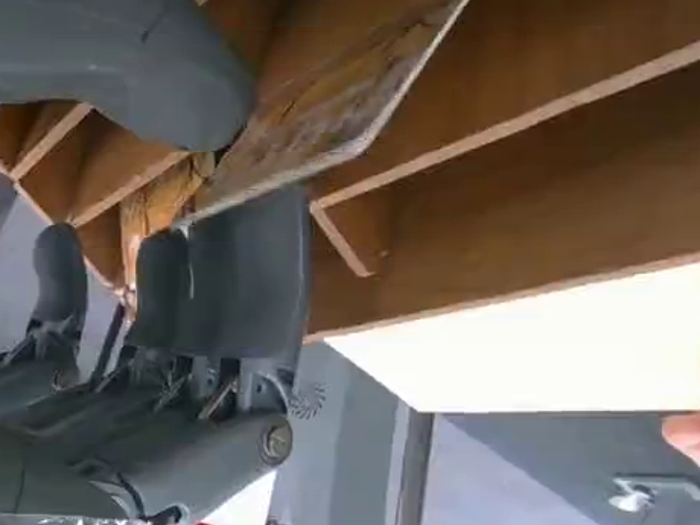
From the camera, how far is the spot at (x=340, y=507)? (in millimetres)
1315 millimetres

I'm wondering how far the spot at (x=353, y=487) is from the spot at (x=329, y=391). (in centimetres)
21.4 centimetres

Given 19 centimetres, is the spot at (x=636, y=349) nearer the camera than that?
No

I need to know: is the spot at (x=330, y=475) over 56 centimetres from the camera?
Yes

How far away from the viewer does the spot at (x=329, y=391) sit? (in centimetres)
146.5 centimetres

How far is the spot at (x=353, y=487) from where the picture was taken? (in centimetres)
136.5 centimetres

